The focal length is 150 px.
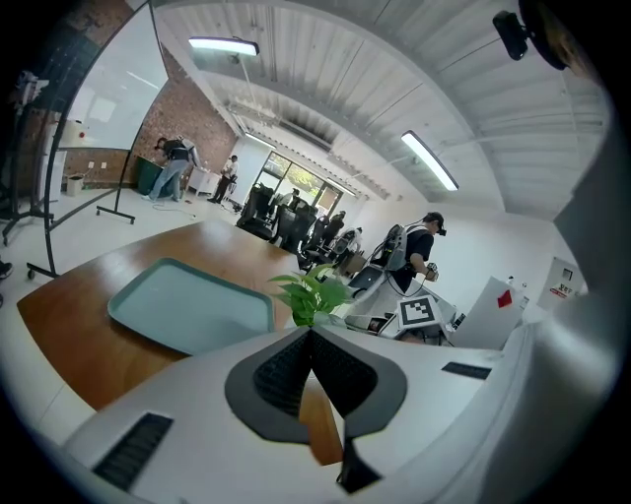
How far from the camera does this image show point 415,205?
3.539m

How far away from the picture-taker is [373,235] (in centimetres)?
441.2

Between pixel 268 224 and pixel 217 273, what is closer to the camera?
pixel 217 273

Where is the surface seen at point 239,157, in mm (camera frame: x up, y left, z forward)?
(3148, 2486, 4205)

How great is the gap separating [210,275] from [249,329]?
0.205 meters

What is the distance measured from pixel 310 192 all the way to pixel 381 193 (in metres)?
2.354

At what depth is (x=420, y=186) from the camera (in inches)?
115.94

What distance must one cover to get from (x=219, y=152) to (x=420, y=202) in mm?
6308

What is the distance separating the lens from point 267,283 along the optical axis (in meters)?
0.558

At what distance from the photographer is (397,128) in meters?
1.877

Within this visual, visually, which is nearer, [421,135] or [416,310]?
[416,310]

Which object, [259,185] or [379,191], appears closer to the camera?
[259,185]

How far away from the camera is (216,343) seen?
9.45 inches

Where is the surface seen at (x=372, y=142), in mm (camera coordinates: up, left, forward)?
(2150, -1157, 2450)

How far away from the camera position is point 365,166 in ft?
12.251

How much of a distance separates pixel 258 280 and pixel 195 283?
229mm

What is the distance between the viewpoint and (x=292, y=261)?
0.939 m

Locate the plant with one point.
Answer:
(311,291)
